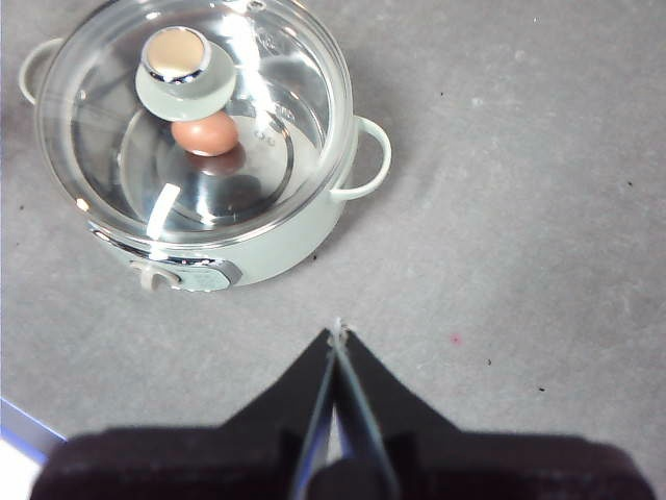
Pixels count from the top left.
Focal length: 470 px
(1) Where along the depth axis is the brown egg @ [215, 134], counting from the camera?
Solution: 41.2 centimeters
